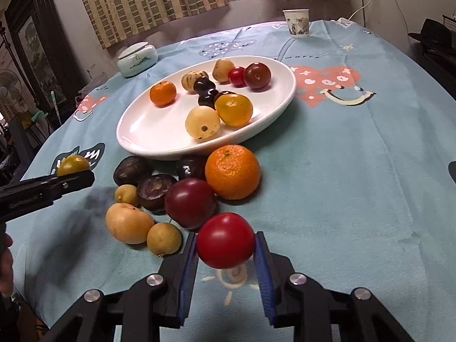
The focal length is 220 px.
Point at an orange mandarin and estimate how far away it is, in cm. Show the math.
Location: (232, 172)
Opposite edges: (215, 149), (250, 194)
Size in the image = √((250 - 215)² + (194 - 149)²) = 57 px
True size ≈ 4.7 cm
Depth = focal length · true size / size in the image = 220 · 4.7 / 57 = 18.1 cm
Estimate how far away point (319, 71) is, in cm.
30.5
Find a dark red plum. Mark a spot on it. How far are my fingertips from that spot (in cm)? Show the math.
Where the fingertips would meet: at (229, 243), depth ≈ 12.9 cm
Dark red plum: at (189, 202), depth ≈ 15.9 cm
Ahead = object depth - fingertip depth = 15.9 - 12.9 = 3.0 cm
Right of the fingertips ≈ -2.9 cm
Down from the fingertips ≈ -2.3 cm
Total distance = √(ahead² + right² + down²) = √(3.0² + (-2.9)² + (-2.3)²) = 4.8 cm
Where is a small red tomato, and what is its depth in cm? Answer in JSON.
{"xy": [225, 239], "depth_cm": 10.7}
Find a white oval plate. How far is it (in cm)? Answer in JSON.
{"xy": [145, 129], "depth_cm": 30.1}
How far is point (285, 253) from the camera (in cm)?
14.5
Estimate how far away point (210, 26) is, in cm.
102.8
